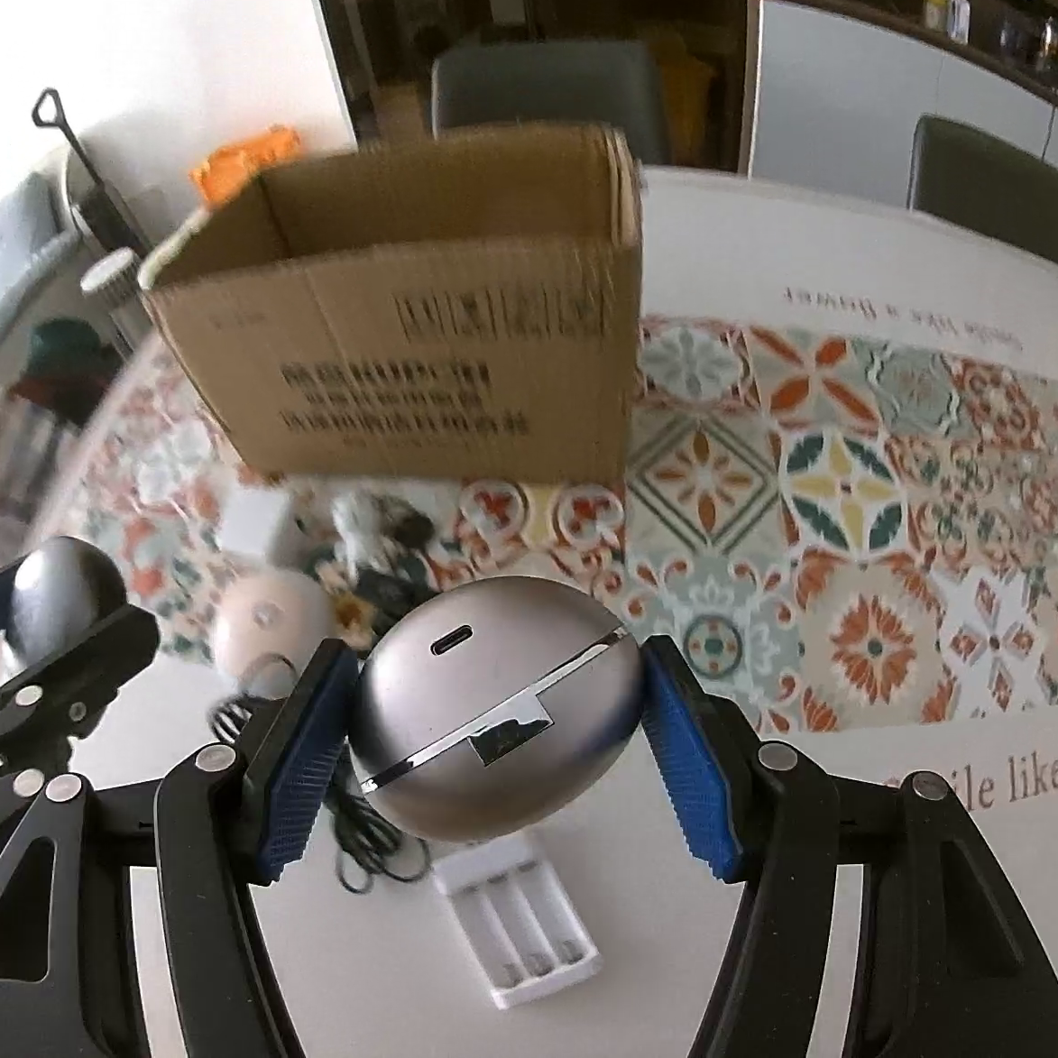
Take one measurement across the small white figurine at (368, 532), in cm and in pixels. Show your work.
Real size ~ 3.0 cm
Opposite edges: (336, 546), (388, 524)
Size in the image = sqrt((388 - 336)**2 + (546 - 524)**2) = 56 px
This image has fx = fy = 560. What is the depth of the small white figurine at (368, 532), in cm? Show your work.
Distance from the camera = focal length * real size / size in the image = 560 * 3.0 / 56 = 30.0 cm
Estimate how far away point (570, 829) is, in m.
0.21
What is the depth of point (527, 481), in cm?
29.8
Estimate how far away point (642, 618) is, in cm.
25.9
